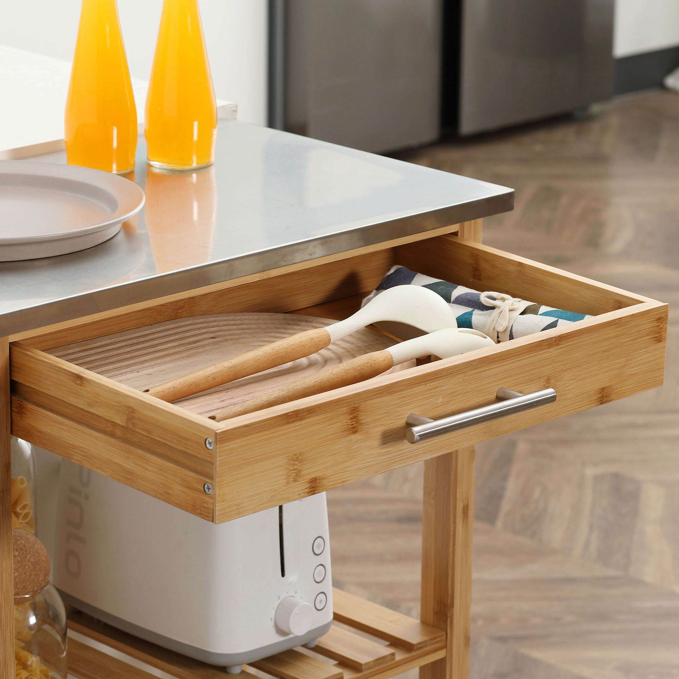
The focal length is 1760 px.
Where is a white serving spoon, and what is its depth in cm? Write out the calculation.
Position in the image: (317, 339)
Opposite edges: (146, 391), (442, 298)
Span in the image = √((442 − 146)² + (391 − 298)²) = 310 px
Real span ≈ 27.4 cm
Distance = focal length × real span / span in the image = 1760 × 27.4 / 310 = 155.6 cm
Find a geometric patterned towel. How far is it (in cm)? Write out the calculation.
Position in the image: (483, 307)
Opposite edges: (381, 280), (587, 317)
Span in the image = √((587 − 381)² + (317 − 280)²) = 209 px
Real span ≈ 19.0 cm
Distance = focal length × real span / span in the image = 1760 × 19.0 / 209 = 160.0 cm
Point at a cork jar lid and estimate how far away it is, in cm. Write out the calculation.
Position in the image: (29, 563)
Opposite edges: (24, 530), (32, 593)
Span in the image = √((32 − 24)² + (593 − 530)²) = 64 px
Real span ≈ 5.8 cm
Distance = focal length × real span / span in the image = 1760 × 5.8 / 64 = 159.5 cm
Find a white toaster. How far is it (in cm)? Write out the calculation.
Position in the image: (193, 569)
Opposite edges: (55, 539), (330, 602)
Span in the image = √((330 − 55)² + (602 − 539)²) = 282 px
Real span ≈ 28.7 cm
Distance = focal length × real span / span in the image = 1760 × 28.7 / 282 = 179.1 cm
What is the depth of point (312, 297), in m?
1.725
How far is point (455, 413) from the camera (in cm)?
145.4
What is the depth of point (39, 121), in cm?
183.2
